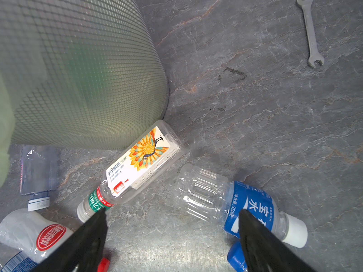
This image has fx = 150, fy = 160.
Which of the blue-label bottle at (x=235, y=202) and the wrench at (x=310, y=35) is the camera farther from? the wrench
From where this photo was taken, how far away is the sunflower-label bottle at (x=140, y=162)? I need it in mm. 222 millimetres
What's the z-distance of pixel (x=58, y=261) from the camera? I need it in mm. 56 millimetres
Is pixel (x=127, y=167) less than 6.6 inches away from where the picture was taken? no
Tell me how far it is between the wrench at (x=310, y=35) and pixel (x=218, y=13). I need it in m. 0.170 metres
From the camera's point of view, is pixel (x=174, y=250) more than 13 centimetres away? yes
